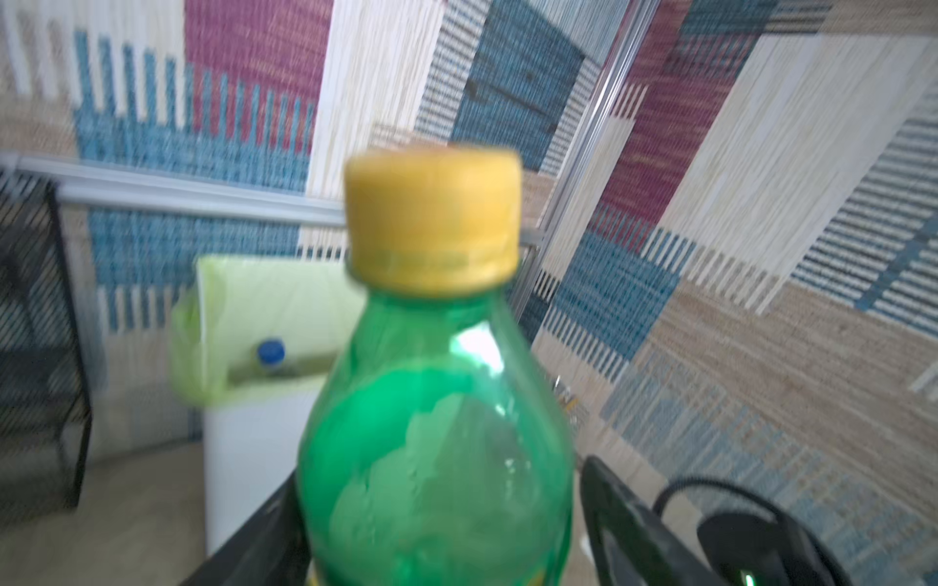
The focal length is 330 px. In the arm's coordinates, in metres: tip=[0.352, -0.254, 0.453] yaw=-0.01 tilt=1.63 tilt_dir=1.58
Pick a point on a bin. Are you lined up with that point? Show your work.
Bin: at (253, 457)
Where the gripper would land, going straight down: (447, 473)
Gap right in the image ≈ -0.108 m
Gap up in the image ≈ 0.133 m
Image right, in the arm's axes = (cos(yaw), sin(yaw)) = (cos(-0.01), sin(-0.01)) = (1.000, -0.010)
Image up, in the arm's axes = (-sin(yaw), cos(yaw)) = (0.010, 1.000)
Move = gap right * image right + gap up * image up = -0.108 * (1.000, -0.010) + 0.133 * (0.010, 1.000) = (-0.107, 0.134) m
New position = tip + move = (0.352, -0.254) + (-0.107, 0.134) = (0.245, -0.120) m
Length of the move = sqrt((-0.107)^2 + 0.134^2) = 0.171 m
Lined up (within 0.02 m)? 0.171 >= 0.02, so no
